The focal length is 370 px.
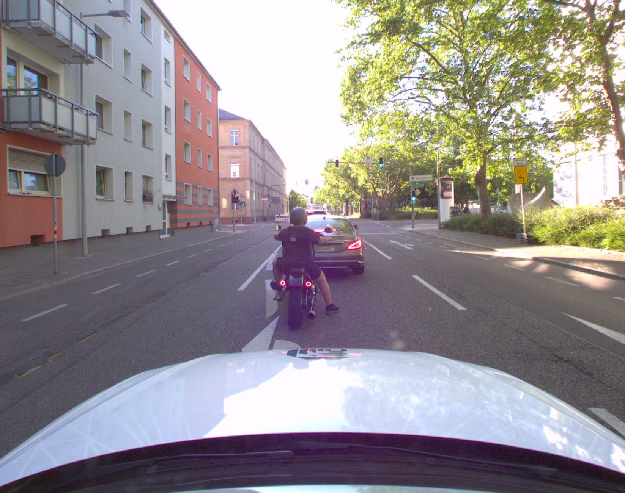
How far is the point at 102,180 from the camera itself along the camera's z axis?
1516cm

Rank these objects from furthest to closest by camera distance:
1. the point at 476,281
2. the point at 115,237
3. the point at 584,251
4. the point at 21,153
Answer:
the point at 115,237 → the point at 584,251 → the point at 21,153 → the point at 476,281

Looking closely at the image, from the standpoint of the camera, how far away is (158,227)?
19.6 meters

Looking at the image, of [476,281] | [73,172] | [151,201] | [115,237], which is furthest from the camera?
[151,201]

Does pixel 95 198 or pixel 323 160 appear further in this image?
pixel 323 160

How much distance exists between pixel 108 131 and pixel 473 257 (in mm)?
14917

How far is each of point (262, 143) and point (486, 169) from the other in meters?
41.6

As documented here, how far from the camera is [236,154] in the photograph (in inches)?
1878

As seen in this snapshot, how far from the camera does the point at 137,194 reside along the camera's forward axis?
56.6 ft

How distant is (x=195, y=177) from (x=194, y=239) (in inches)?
231

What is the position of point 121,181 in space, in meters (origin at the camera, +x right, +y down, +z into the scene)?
(-8.35, -2.85, 15.80)

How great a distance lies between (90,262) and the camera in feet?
39.2

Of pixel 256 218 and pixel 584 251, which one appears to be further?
pixel 256 218

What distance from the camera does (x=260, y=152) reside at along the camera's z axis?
2263 inches

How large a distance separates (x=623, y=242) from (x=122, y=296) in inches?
514

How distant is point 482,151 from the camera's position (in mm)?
20136

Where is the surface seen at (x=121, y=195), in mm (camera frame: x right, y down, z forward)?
(-8322, -2222, 15806)

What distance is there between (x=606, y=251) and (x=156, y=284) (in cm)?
1280

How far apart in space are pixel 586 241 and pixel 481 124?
24.6 ft

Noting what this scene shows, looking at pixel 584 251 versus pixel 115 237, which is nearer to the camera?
pixel 584 251

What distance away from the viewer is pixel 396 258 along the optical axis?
11707 mm

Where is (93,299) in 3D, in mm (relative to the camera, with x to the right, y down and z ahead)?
(-4141, 969, 7082)

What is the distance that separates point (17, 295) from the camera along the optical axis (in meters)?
7.87
